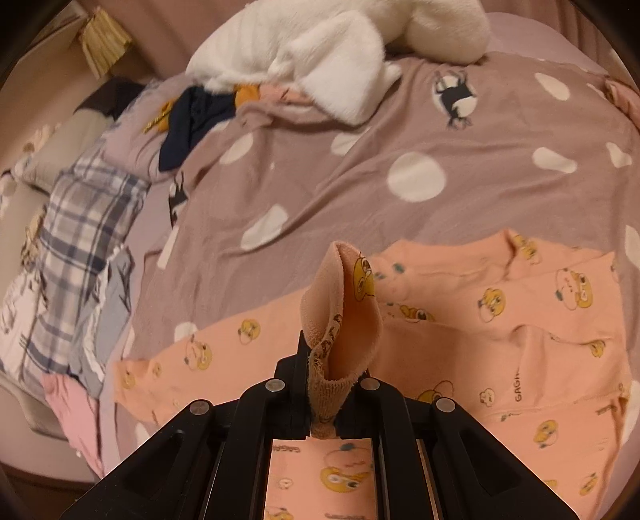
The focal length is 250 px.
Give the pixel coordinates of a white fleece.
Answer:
(340,52)

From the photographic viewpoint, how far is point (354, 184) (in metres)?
0.26

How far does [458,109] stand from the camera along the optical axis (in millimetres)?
243

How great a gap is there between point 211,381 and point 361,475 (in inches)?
6.69

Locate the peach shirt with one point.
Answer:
(500, 340)

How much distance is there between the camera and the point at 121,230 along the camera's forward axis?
0.47 m

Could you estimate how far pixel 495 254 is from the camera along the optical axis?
0.579 feet

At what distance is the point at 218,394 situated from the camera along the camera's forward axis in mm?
210

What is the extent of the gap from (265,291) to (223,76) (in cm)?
41.3

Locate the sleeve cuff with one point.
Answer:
(344,319)

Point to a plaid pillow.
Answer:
(83, 208)

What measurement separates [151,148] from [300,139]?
0.46m

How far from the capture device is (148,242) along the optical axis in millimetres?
424

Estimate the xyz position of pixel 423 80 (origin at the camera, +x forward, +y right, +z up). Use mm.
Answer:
(247, 147, 277)

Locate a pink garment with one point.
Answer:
(76, 416)

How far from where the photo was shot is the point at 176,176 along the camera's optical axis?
35.7 centimetres

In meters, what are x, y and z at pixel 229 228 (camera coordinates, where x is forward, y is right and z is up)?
(0.308, -0.120, 0.061)

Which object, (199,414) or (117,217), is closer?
(199,414)

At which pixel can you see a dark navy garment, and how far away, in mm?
(192, 120), 382 mm

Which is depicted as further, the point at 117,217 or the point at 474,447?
the point at 117,217

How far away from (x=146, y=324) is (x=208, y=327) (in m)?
0.16

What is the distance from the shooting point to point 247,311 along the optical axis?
248 mm

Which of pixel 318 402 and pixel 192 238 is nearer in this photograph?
pixel 318 402
